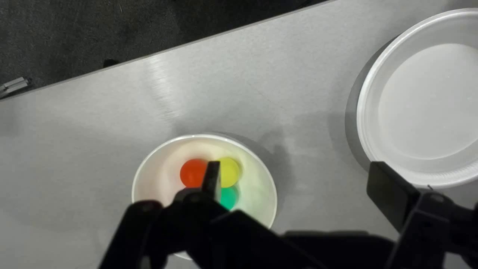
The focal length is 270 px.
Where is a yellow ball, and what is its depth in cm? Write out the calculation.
Position in the image: (229, 166)
Opposite edges: (228, 157), (231, 185)
Span in the image = √((231 - 228)² + (185 - 157)²) = 28 px
Actual span ≈ 3.7 cm
Distance = focal length · actual span / span in the image = 270 · 3.7 / 28 = 35.7 cm
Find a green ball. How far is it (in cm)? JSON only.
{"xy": [228, 191], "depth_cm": 37.2}
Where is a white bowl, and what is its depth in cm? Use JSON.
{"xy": [157, 182], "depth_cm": 36.5}
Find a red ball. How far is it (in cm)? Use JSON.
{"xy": [193, 169], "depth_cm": 36.2}
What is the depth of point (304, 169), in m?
0.40
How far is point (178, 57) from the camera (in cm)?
35.1
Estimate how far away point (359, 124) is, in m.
0.35
